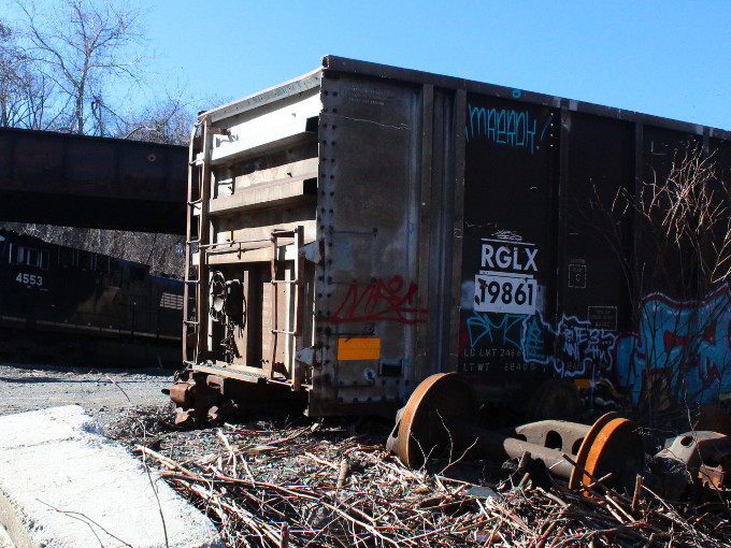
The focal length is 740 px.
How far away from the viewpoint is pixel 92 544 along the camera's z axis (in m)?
2.97

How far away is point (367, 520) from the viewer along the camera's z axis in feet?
13.1

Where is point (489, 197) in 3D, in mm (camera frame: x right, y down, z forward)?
(1041, -652, 6364)

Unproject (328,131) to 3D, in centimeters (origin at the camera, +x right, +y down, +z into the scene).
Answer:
(-28, -106, 551)

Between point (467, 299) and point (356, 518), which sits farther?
point (467, 299)

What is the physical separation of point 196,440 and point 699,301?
484 cm

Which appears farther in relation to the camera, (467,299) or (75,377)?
(75,377)

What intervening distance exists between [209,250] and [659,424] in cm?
434

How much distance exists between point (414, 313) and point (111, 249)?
107 ft

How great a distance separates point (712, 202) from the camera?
7451 mm

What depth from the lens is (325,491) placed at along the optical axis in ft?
14.1

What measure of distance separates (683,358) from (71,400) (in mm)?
7412

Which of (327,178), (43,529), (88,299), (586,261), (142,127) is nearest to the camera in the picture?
(43,529)

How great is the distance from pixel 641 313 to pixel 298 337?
3511 millimetres

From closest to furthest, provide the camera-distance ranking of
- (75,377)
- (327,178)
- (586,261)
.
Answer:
1. (327,178)
2. (586,261)
3. (75,377)

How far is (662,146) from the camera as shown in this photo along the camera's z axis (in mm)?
7365

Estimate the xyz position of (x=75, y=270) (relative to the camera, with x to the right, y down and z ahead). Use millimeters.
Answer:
(-7644, -98, 19086)

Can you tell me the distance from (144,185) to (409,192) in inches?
482

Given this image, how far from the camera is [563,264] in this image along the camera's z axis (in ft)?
22.0

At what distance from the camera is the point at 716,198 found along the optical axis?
7522 millimetres

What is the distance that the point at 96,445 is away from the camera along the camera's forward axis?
173 inches

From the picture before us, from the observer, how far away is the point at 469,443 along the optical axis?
5057 millimetres

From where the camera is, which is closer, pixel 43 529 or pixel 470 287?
pixel 43 529
